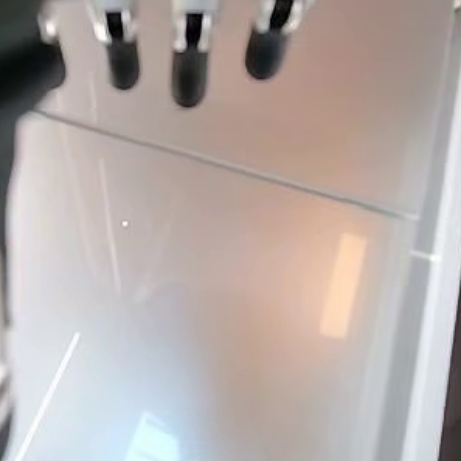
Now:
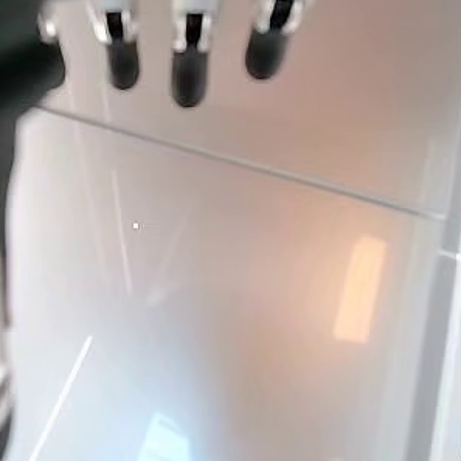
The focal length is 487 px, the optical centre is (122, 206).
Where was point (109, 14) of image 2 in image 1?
on the gripper
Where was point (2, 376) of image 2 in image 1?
on the gripper
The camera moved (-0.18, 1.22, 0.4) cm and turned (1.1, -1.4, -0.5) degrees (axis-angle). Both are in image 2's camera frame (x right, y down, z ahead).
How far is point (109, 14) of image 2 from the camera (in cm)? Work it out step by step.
Same point in image 1: it moves with the camera, so can't triangulate
Depth ≈ 16.6 cm
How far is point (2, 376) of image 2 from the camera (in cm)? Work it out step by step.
Same point in image 1: it moves with the camera, so can't triangulate
Depth ≈ 8.6 cm
